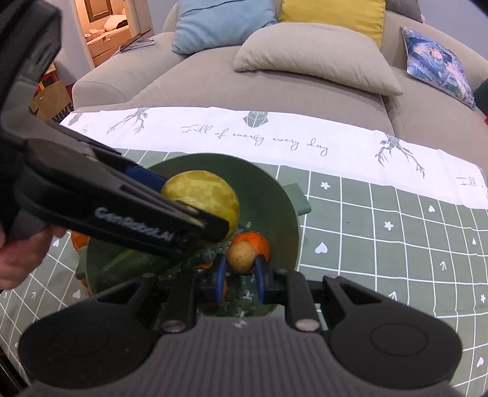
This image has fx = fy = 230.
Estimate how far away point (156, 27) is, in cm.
108.1
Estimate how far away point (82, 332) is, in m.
0.043
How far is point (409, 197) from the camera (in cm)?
28.4
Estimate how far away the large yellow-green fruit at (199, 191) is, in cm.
18.3
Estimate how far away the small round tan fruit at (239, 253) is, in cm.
15.6
